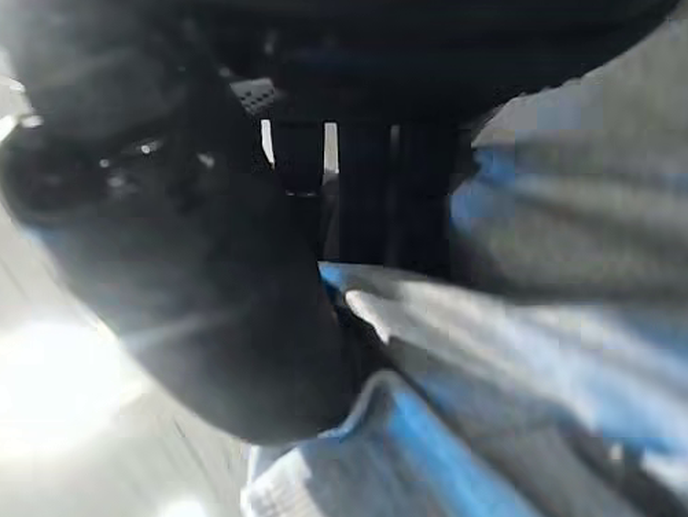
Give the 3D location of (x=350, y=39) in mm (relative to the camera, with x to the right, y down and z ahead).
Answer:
(1, -36, 68)

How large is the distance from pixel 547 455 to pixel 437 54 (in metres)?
0.07

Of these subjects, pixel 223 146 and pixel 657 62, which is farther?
pixel 657 62

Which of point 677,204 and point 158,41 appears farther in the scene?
point 677,204

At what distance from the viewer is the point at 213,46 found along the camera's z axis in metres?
0.06

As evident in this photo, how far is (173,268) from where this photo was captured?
0.06 m

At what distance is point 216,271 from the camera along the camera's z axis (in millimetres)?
63

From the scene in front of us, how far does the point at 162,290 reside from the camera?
0.06 meters

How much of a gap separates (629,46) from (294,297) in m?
0.07

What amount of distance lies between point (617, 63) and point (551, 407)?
78mm

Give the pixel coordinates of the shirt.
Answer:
(558, 362)

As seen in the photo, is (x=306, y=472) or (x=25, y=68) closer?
(x=25, y=68)

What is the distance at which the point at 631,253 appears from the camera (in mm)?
83

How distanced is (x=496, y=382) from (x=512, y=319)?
0.035 feet

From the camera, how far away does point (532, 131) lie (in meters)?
0.10

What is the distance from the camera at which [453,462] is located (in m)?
0.06

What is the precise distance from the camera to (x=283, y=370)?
0.07 metres

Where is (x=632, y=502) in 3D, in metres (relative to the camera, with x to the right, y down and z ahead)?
(0.039, 0.033, 0.057)
